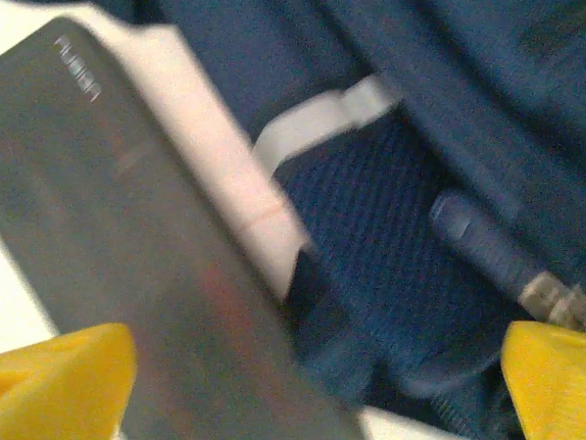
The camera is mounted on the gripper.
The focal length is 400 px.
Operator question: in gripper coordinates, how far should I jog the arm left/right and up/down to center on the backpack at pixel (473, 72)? 3.9 centimeters to the right and 5.4 centimeters up
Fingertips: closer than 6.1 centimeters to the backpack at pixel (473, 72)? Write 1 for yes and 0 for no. 0
